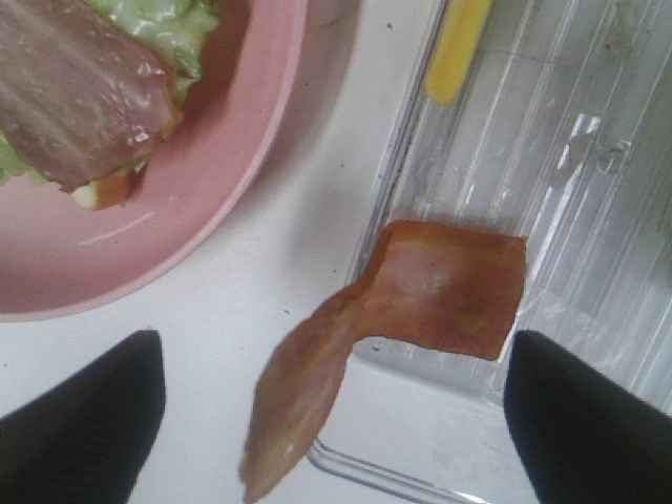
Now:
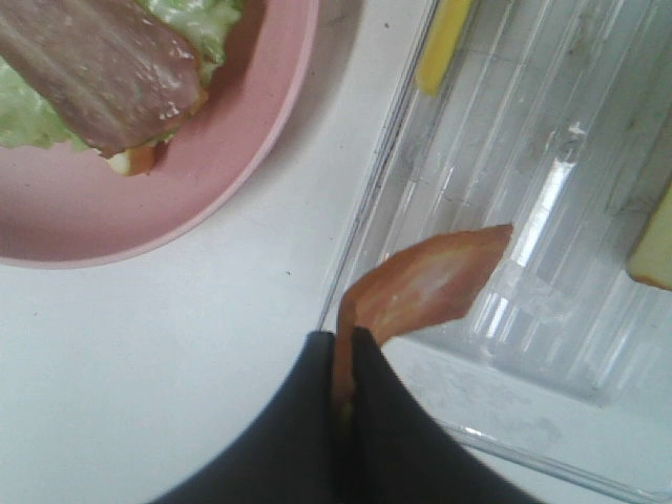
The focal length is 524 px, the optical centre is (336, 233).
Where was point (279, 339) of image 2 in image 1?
hidden
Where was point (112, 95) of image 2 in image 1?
[73, 119]
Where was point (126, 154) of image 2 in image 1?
[92, 187]
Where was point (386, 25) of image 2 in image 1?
[389, 26]
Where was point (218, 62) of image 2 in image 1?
[195, 77]
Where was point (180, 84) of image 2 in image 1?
[149, 104]
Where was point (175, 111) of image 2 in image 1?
[145, 136]
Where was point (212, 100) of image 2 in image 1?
[192, 119]
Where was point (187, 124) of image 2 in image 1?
[162, 148]
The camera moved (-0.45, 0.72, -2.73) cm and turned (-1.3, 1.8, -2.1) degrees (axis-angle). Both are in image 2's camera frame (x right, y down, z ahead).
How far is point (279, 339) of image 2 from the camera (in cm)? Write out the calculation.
Match in image 1: hidden, so can't triangulate
Depth by eye ~ 22.4 cm
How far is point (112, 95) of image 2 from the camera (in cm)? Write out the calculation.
Match in image 1: (73, 119)
Lens distortion: small
Without the rotation = (73, 119) rotated by (1.3, -1.8, 2.1) degrees = (55, 94)
Shift in x = 55 - 112 = -57 px
Pixels from centre = 55 - 336 = -281 px
Depth = (focal length * move right - pixels from centre * move ahead) / shift = (524 * (-0.45) - (-281) * (-2.73)) / (-57) = (-235.8 - 767.13) / (-57) = -1002.93 / (-57) = 17.6 cm
